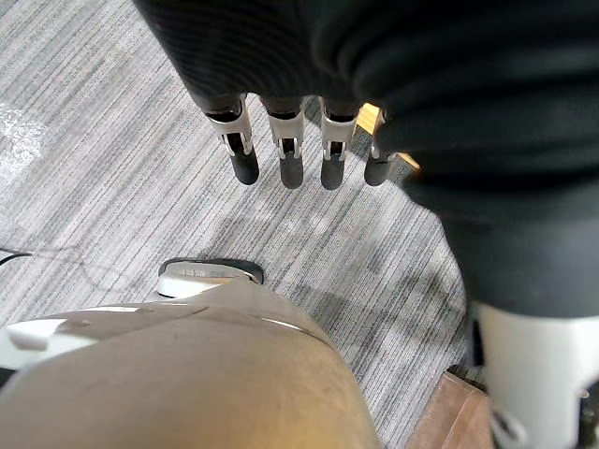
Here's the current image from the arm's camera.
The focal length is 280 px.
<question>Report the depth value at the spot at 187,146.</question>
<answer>Somewhere near 21.6 inches.</answer>
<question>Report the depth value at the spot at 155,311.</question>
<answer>Somewhere near 5.5 inches.</answer>
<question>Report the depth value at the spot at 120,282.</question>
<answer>Somewhere near 19.9 inches.</answer>
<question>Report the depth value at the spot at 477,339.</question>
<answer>Somewhere near 3.0 inches.</answer>
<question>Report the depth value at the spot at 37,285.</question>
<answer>Somewhere near 19.1 inches.</answer>
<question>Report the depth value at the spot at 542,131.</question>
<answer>Somewhere near 1.8 inches.</answer>
